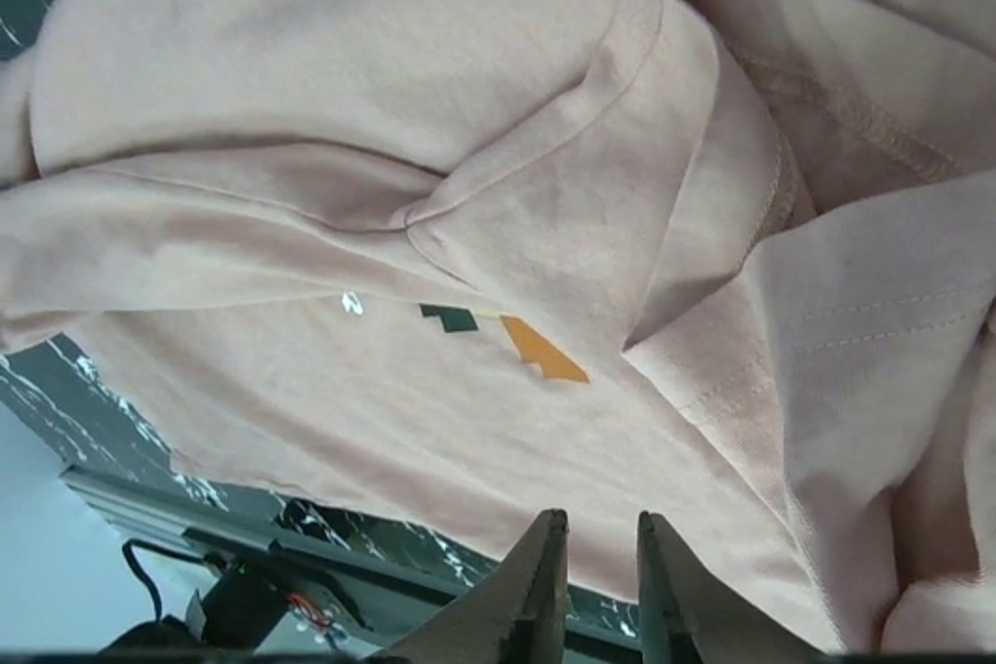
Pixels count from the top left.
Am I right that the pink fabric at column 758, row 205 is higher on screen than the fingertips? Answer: yes
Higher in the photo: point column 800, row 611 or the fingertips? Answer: the fingertips
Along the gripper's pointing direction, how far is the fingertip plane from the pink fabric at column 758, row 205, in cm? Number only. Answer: 5.6
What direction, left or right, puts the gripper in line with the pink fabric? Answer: right
